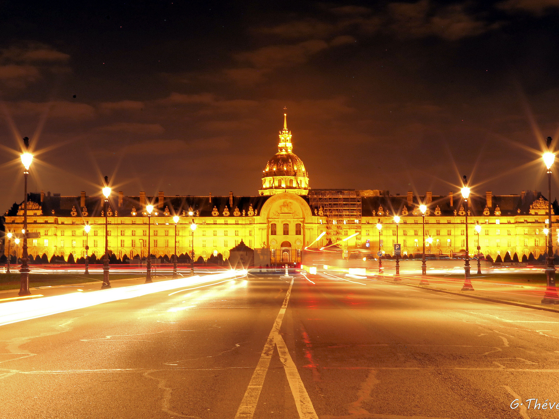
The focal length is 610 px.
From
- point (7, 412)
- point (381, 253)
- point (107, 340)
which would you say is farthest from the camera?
point (381, 253)

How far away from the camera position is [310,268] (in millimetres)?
75667

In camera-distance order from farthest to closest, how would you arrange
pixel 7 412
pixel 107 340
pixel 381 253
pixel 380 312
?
pixel 381 253 > pixel 380 312 > pixel 107 340 > pixel 7 412

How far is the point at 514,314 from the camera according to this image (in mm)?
18836

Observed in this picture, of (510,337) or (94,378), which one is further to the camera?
(510,337)

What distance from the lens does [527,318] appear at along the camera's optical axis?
57.7 ft

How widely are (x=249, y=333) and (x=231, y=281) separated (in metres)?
36.6

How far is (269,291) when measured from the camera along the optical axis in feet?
108

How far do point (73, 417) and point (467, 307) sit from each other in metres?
17.3

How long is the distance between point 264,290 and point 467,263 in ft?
37.5

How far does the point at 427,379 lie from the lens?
28.3 feet

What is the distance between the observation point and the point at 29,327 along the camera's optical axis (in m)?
15.2

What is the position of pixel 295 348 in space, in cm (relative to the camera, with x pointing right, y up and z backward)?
(30, -261, -1151)

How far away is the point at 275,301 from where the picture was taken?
79.8 feet

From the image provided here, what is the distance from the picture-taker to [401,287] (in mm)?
37460

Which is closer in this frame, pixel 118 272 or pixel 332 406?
pixel 332 406

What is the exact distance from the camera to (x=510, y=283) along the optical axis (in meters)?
38.5

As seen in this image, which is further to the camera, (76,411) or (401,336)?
(401,336)

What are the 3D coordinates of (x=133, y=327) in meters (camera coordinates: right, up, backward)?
(-3.61, -2.92, -15.18)

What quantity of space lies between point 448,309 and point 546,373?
11.6 m

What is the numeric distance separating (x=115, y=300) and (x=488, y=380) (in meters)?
19.9

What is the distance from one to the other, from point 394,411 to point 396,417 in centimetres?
25

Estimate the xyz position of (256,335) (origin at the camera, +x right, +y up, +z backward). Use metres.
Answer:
(-0.51, -2.76, -13.46)
